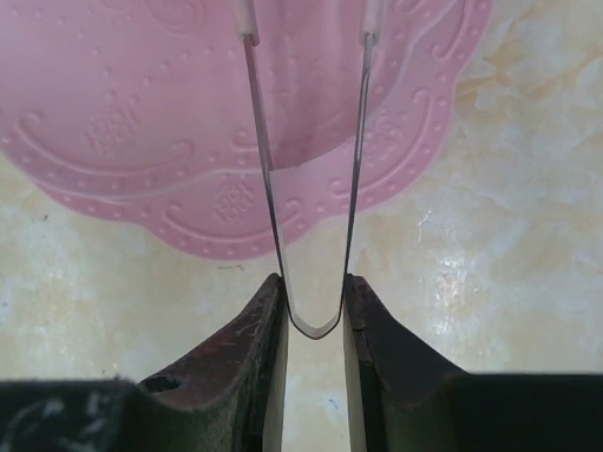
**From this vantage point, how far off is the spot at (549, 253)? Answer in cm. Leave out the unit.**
26.6

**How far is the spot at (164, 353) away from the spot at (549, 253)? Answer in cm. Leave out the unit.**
21.8

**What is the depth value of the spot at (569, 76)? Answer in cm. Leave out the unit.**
25.7

